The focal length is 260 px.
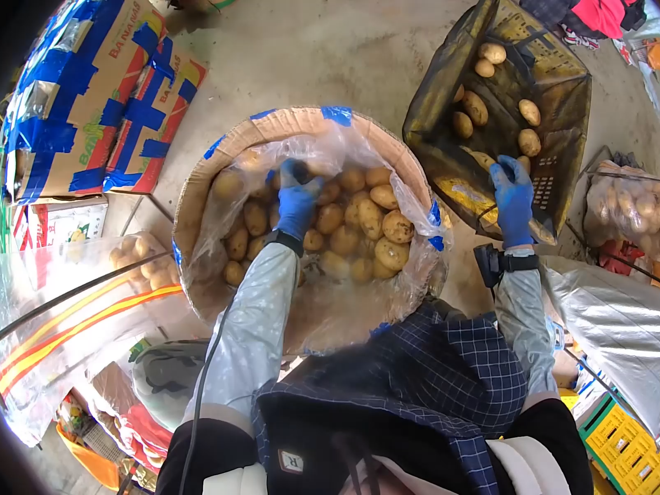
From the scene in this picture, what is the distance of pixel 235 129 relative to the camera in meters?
0.364

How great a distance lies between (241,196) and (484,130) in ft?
2.075

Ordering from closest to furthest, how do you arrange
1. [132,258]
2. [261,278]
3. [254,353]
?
[254,353] < [261,278] < [132,258]

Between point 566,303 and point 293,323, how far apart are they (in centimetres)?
75.2

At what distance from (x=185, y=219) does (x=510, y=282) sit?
566mm

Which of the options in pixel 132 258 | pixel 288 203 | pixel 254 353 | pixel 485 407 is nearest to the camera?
pixel 485 407

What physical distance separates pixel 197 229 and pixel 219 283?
0.131 m

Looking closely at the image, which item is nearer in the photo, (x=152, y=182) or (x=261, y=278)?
(x=261, y=278)

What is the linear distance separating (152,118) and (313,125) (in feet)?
1.359

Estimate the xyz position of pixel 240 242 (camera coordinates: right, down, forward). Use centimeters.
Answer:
(-21.8, -1.4, 59.2)

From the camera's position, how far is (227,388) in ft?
0.729

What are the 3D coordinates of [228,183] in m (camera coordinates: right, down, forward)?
(-0.204, -0.127, 0.471)

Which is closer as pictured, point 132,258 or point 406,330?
point 406,330

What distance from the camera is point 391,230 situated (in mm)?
481

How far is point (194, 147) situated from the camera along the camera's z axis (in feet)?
2.004

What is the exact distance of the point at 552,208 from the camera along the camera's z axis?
42.6 centimetres

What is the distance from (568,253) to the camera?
1.997ft

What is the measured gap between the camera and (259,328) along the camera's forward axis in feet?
1.042

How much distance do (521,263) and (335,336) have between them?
1.082 ft

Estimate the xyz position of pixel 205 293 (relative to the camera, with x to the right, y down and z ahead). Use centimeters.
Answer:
(-24.9, 9.0, 45.8)

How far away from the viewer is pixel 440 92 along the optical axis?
0.363m

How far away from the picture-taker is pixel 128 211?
64.8 cm
